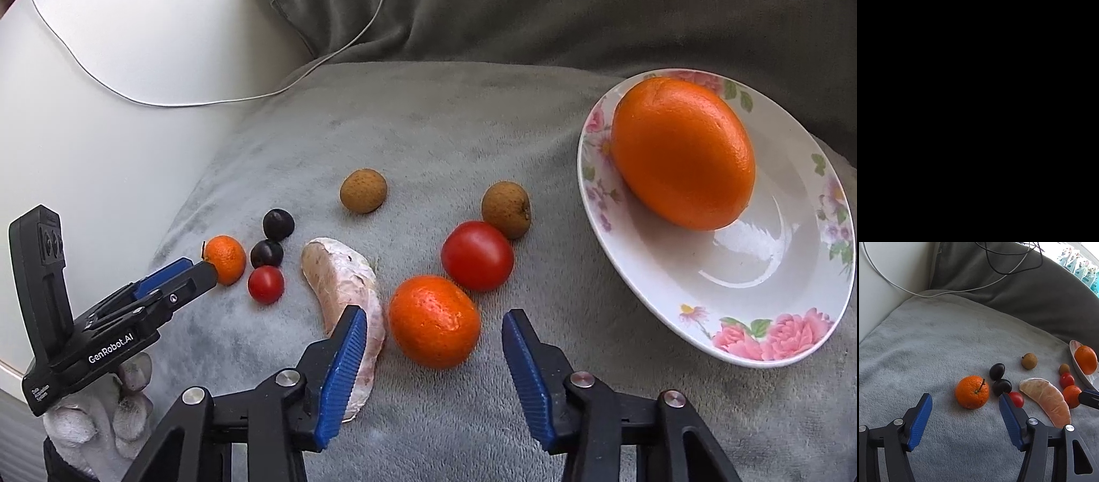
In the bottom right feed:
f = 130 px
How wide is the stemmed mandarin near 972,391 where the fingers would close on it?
3.6 centimetres
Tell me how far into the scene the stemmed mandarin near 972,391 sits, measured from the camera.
13.0 centimetres
